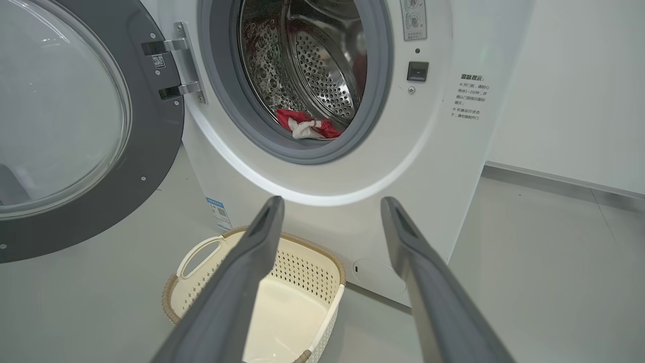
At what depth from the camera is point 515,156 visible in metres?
0.757

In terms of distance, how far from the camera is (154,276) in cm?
58.6

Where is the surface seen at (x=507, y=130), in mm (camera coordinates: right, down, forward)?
(560, -211, 732)

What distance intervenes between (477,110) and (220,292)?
28.4 cm

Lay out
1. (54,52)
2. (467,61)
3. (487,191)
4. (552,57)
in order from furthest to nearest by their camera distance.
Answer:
(487,191) > (552,57) > (54,52) > (467,61)

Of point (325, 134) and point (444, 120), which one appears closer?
point (444, 120)

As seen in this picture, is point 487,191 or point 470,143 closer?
point 470,143

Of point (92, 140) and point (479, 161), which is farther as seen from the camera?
point (92, 140)

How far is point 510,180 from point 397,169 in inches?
30.42

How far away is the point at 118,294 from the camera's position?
21.45 inches

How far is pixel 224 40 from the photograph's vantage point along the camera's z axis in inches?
15.80

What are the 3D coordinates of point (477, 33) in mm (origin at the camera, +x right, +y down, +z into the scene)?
(139, -150, 215)

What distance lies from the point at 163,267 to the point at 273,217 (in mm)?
655

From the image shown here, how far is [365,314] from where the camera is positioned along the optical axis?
1.608 ft

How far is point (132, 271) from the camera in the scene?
59.6cm

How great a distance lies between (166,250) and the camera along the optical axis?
654mm

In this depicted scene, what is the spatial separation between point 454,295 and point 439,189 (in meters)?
0.272

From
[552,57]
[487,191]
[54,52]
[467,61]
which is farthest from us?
[487,191]

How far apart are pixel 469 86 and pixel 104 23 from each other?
453mm

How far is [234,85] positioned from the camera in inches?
17.54

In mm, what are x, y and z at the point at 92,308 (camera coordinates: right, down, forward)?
(-498, 237, 513)

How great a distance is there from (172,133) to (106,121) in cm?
9.4

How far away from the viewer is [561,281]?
51.9 cm
